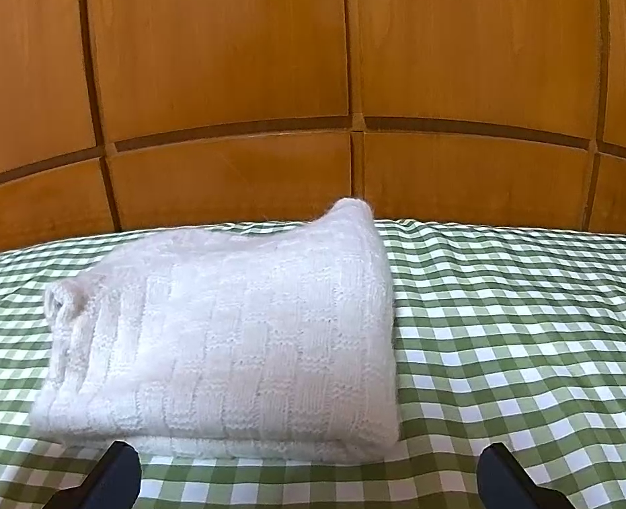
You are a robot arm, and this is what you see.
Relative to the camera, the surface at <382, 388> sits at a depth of 21.9cm.
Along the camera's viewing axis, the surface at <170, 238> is 38.3cm out.
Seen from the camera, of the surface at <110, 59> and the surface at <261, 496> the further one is the surface at <110, 59>.
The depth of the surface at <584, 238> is 52.6cm.
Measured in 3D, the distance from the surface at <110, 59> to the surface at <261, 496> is 62.4cm.
